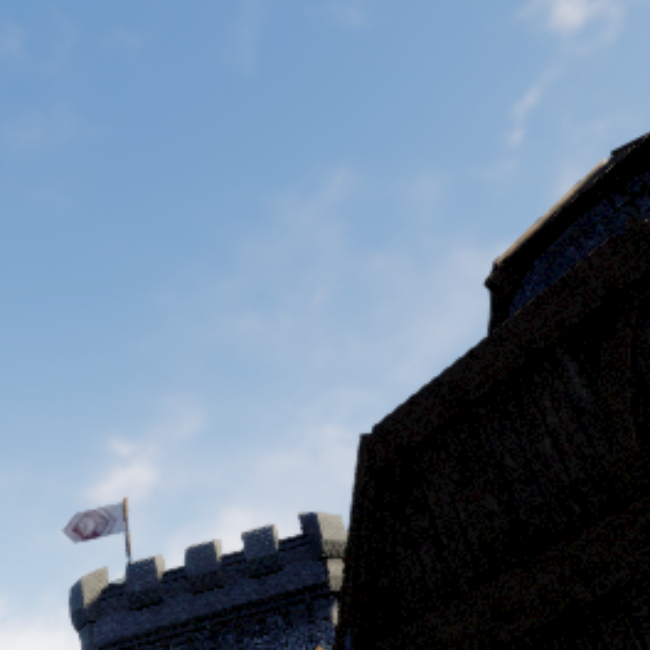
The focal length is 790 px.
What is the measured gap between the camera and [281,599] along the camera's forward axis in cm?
3246

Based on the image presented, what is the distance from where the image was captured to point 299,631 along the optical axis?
105 ft

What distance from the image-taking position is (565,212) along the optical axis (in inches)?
377

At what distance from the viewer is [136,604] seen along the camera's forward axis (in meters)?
32.7

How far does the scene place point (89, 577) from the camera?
33585 mm

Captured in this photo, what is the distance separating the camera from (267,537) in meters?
33.2
